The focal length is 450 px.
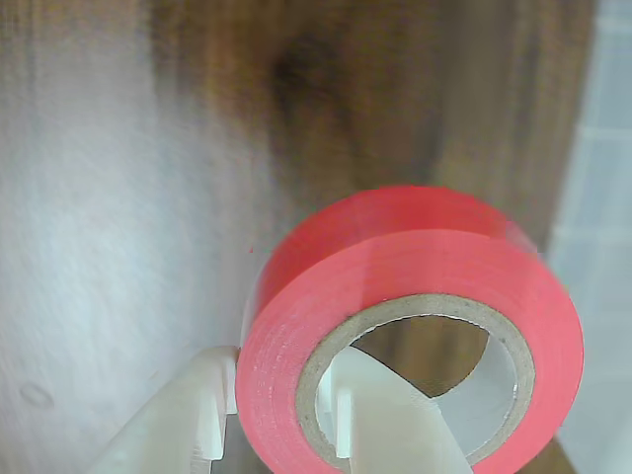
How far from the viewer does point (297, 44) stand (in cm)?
17.3

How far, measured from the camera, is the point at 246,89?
0.580 feet

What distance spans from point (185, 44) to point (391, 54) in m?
0.086

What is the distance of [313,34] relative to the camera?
17.2cm

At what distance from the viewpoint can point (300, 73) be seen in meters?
0.178

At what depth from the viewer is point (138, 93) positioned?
16.9 cm

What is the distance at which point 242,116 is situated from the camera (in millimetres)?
181

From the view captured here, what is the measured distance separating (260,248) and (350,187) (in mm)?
49

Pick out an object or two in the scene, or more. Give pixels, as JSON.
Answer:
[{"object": "tape", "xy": [415, 268]}]

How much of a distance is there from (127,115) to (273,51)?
0.214 ft

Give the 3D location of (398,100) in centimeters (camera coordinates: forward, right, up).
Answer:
(18.8, 4.0, 5.4)

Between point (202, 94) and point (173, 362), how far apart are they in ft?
0.439

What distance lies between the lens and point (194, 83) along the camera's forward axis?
0.172m

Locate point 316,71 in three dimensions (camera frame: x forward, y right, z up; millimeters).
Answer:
(178, 4, 63)

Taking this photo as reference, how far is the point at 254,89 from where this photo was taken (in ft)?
0.582
